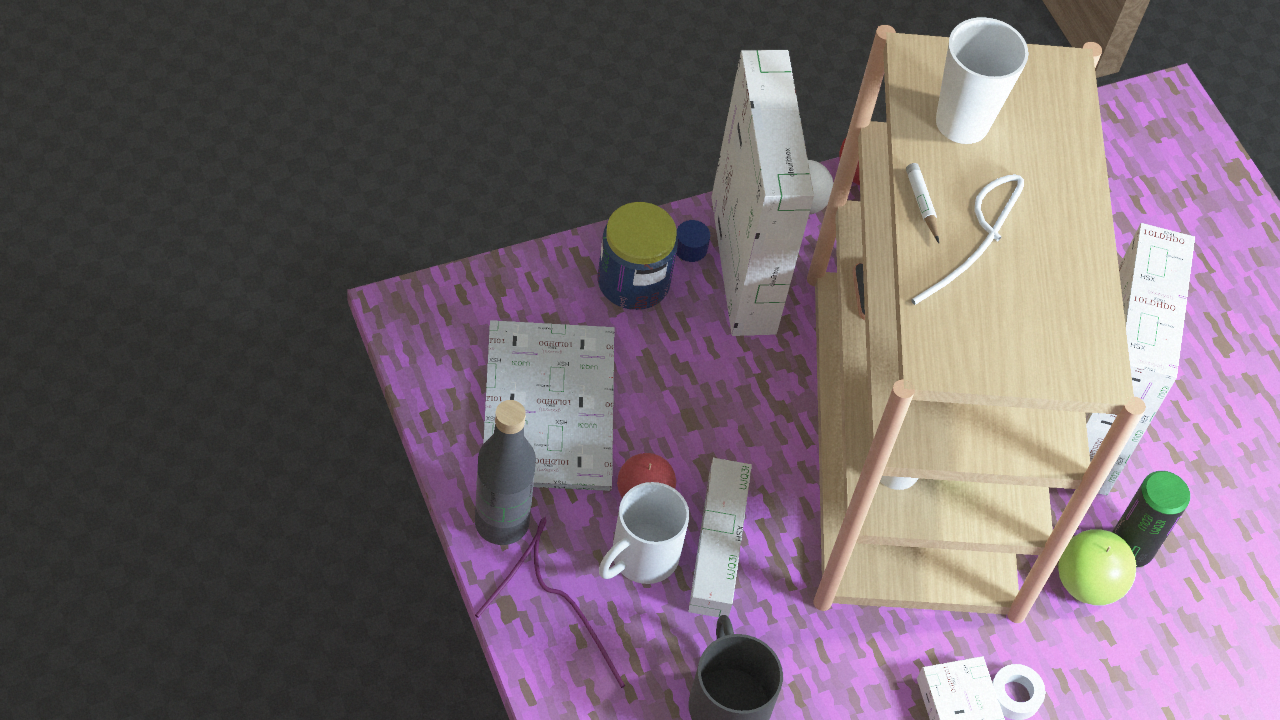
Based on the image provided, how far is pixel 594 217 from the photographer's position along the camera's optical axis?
3308mm

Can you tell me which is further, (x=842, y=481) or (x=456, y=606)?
(x=456, y=606)

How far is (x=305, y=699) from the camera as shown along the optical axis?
282.9 centimetres

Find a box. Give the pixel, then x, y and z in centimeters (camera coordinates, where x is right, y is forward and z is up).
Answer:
[720,538], at (8.7, 225.0, -19.3)

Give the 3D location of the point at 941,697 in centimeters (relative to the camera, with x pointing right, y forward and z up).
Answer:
(31.6, 218.2, -35.4)

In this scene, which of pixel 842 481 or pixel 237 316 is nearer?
pixel 842 481

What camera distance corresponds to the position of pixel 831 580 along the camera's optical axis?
2.20m

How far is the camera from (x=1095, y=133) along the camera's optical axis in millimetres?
2072

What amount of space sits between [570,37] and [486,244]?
17.83 inches

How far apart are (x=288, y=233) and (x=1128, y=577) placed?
59.99 inches

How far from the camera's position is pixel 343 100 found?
3387 mm

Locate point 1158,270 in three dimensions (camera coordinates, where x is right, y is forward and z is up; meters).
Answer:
(0.554, 2.225, 0.096)

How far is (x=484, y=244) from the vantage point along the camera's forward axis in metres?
3.26

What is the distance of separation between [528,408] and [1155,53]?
5.651 feet

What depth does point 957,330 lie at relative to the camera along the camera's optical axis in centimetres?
192.9

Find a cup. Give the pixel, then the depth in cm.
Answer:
[978, 77], 195.1 cm

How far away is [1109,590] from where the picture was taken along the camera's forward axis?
7.348 ft

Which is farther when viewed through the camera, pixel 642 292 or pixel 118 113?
pixel 118 113

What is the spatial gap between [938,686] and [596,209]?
52.22 inches
